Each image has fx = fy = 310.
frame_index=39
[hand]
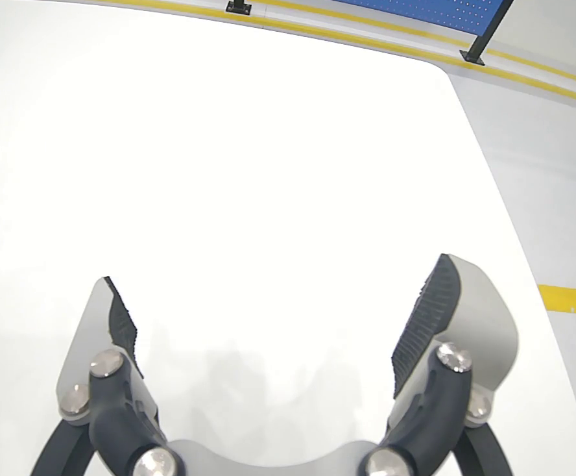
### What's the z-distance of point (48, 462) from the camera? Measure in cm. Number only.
6.5

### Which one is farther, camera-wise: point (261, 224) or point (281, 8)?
point (281, 8)

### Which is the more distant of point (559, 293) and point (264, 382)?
point (559, 293)

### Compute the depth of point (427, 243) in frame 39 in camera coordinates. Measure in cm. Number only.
26.1

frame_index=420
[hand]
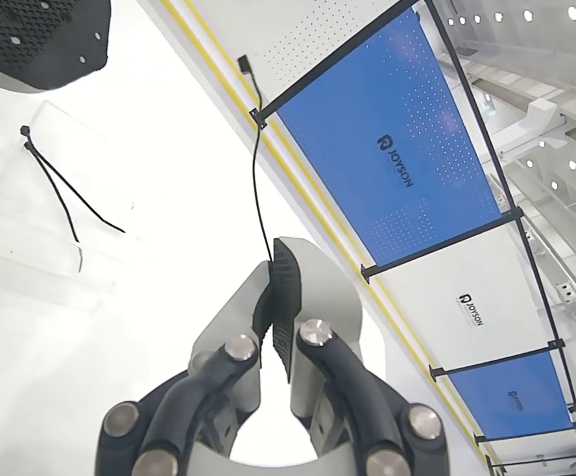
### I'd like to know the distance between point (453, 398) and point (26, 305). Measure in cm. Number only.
385.7

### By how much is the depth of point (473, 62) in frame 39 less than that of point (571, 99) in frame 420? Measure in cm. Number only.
173.9

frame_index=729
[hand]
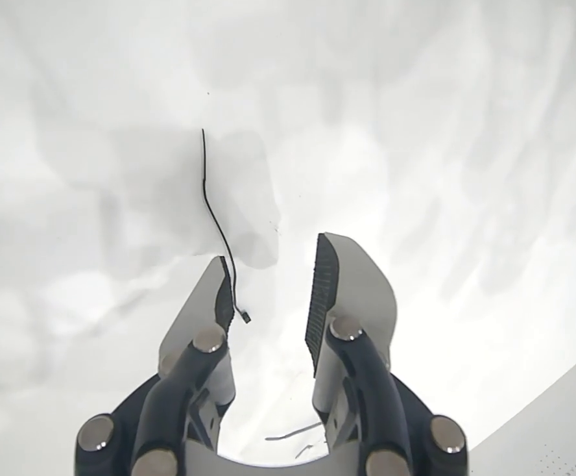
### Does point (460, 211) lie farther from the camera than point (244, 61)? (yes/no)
Yes

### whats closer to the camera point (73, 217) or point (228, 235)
point (73, 217)

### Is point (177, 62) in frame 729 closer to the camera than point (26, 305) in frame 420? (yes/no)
Yes

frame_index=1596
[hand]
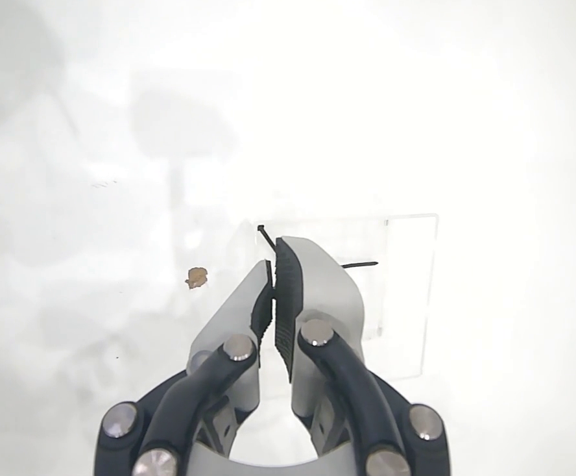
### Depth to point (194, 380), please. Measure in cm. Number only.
7.1

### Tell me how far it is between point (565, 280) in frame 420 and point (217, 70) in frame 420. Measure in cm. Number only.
552.0

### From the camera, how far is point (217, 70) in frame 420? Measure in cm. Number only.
179.7

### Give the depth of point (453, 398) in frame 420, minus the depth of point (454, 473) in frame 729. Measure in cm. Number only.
311.2

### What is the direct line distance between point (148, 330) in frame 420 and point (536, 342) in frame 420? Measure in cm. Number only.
335.2

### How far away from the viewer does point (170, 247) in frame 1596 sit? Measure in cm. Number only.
18.0

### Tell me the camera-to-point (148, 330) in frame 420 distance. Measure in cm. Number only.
23.4

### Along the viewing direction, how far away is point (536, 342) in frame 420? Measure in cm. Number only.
262.2

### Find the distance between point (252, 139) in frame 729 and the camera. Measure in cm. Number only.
13.3

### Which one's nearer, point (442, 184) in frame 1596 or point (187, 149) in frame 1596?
point (187, 149) in frame 1596

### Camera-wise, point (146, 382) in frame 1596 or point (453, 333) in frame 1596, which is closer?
point (146, 382) in frame 1596

